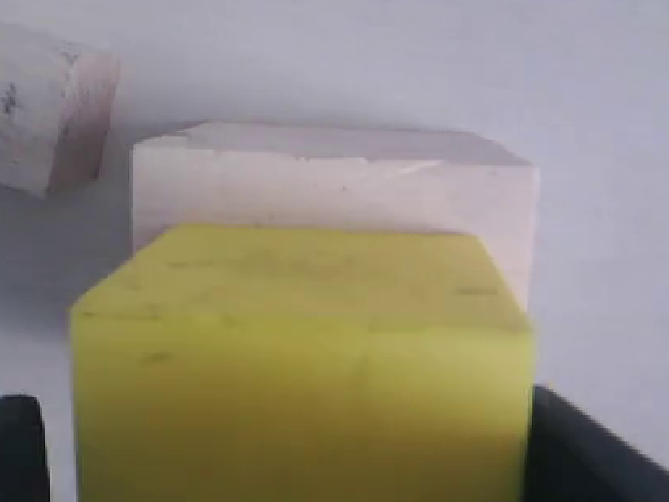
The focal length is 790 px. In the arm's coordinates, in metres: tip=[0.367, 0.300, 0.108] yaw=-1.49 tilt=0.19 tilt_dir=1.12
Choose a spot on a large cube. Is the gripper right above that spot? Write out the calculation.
Large cube: at (302, 401)
Spot straight below the gripper: (272, 451)
Gap right in the picture ≈ 0.005 m
Gap up in the picture ≈ 0.017 m
Picture right, in the arm's axes = (cos(yaw), sin(yaw)) = (cos(-1.49), sin(-1.49)) = (0.081, -0.997)
Picture up, in the arm's axes = (-sin(yaw), cos(yaw)) = (0.997, 0.081)
Move = gap right * picture right + gap up * picture up = 0.005 * (0.081, -0.997) + 0.017 * (0.997, 0.081) = (0.017, -0.004) m
Goal = tip + move = (0.367, 0.300) + (0.017, -0.004) = (0.384, 0.296) m
Distance to move = sqrt(0.017^2 + (-0.004)^2) = 0.017 m
Lined up (within 0.02 m)? 0.017 < 0.02, so yes
